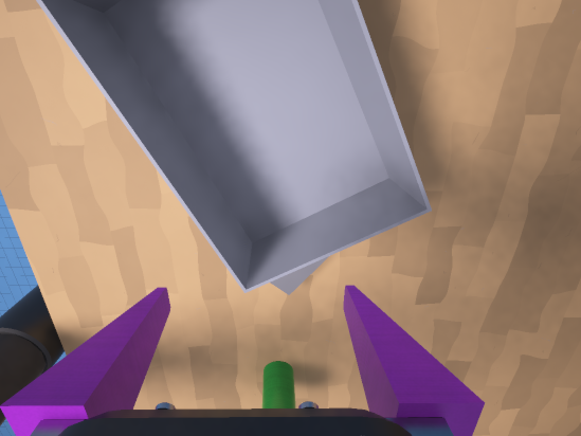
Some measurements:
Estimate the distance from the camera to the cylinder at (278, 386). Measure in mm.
364 millimeters
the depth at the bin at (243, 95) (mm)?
252 millimeters
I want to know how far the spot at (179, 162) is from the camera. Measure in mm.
231 millimeters
